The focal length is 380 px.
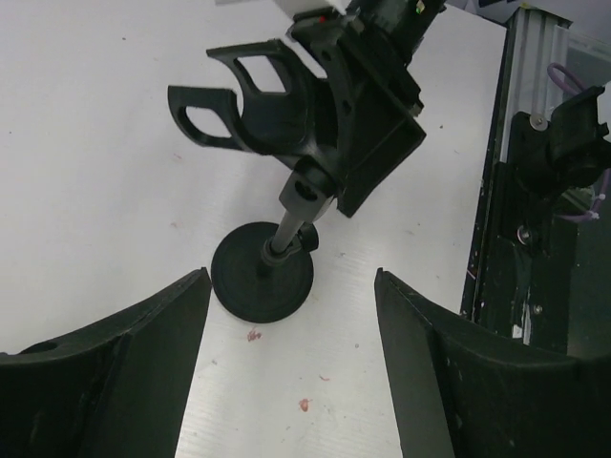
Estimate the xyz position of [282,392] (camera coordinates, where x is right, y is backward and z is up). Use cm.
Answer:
(-2.8, -40.3, -17.2)

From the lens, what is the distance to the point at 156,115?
45.6cm

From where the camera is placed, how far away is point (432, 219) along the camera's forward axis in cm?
48.7

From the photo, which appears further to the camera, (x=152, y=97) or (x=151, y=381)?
(x=152, y=97)

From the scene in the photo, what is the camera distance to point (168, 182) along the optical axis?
438mm

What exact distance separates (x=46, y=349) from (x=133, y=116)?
1.446 feet

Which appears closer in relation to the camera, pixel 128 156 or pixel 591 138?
pixel 591 138

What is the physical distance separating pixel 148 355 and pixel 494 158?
550 millimetres

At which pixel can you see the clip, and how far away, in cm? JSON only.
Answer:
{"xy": [283, 124], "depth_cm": 14.2}

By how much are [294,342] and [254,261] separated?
0.100m

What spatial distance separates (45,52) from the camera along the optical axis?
0.452m

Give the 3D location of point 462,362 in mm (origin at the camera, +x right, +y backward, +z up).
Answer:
(29, -69, -24)

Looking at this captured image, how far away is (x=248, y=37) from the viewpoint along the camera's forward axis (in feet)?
1.662

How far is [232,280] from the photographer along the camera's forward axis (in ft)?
1.341

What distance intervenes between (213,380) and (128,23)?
18.01 inches

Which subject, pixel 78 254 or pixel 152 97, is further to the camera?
pixel 152 97

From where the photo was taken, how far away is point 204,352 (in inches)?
15.72

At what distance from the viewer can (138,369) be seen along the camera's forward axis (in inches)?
3.44
